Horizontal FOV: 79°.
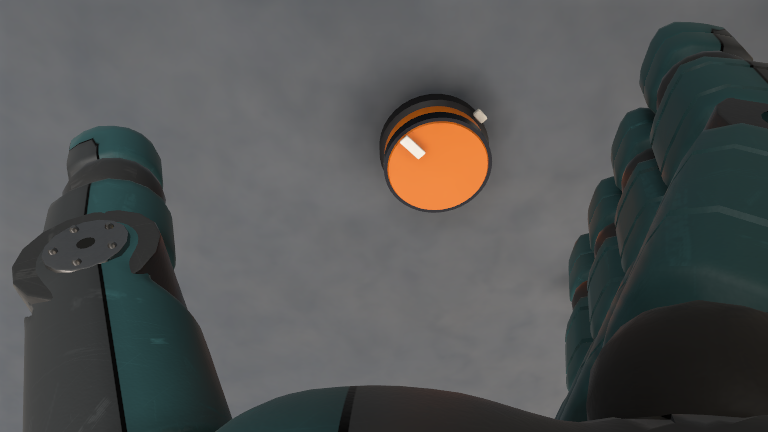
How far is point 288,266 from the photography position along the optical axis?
354 mm

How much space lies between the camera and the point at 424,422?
3.4cm

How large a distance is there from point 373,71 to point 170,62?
0.378 feet

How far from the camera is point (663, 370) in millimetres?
47

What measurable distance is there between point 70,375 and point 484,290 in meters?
0.321

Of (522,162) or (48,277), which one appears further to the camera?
(522,162)

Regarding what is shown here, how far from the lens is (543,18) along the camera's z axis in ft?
0.836

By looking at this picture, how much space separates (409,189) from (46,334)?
0.684ft

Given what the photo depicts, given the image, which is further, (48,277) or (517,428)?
(48,277)

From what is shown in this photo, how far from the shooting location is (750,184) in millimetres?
66

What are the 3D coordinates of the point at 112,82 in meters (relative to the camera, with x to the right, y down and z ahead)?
(-0.158, -0.078, 0.271)

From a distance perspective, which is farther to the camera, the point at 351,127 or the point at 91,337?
the point at 351,127

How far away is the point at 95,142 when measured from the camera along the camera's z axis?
15.4 cm

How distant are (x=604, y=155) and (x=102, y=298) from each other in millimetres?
295

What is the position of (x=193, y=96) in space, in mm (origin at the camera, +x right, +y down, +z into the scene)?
(-113, -71, 276)

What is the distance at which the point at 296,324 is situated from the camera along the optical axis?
391mm

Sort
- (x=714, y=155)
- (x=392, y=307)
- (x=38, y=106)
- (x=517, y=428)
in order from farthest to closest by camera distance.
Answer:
(x=392, y=307) > (x=38, y=106) > (x=714, y=155) > (x=517, y=428)

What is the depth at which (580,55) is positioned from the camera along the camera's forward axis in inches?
10.50

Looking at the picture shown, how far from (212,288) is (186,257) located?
0.034 m

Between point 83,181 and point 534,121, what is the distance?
0.242m

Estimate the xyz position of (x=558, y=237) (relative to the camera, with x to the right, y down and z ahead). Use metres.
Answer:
(0.128, 0.016, 0.343)

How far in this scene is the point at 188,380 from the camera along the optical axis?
89 mm

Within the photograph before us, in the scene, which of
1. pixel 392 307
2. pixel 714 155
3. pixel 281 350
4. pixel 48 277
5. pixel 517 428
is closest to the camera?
pixel 517 428
